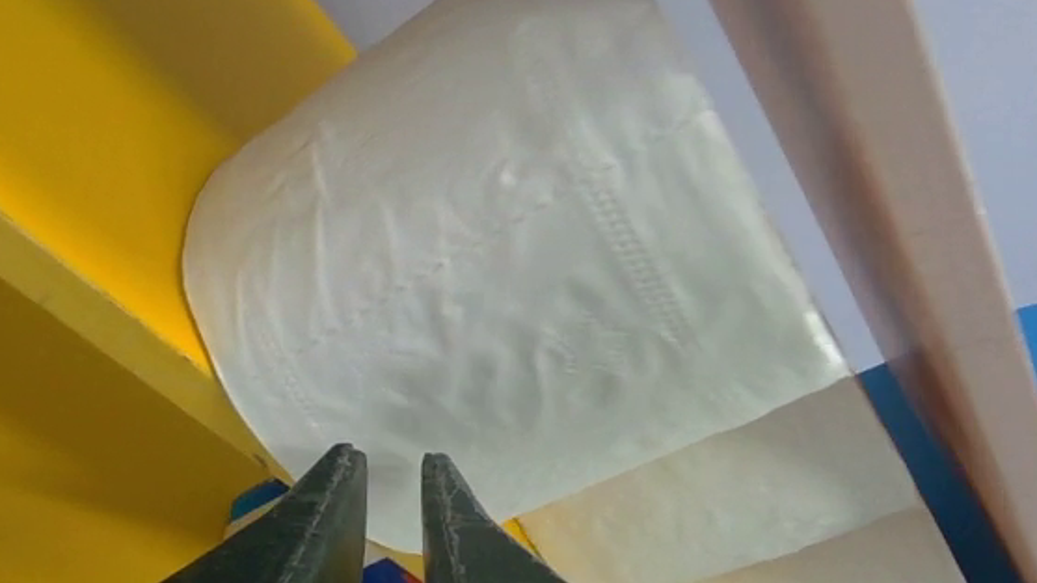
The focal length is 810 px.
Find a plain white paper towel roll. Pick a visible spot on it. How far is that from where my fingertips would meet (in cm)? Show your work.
Where the fingertips would meet: pixel (390, 465), depth ≈ 14.9 cm
Plain white paper towel roll: pixel (496, 287), depth ≈ 13.7 cm
Forward = object depth - fingertip depth = 13.7 - 14.9 = -1.2 cm
Right of the fingertips ≈ 1.8 cm
Down from the fingertips ≈ -3.1 cm
Distance = sqrt(forward^2 + right^2 + down^2) = sqrt((-1.2)^2 + 1.8^2 + (-3.1)^2) = 3.8 cm
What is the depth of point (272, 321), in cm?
15.3
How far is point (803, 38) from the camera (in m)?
0.120
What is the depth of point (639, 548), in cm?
23.9
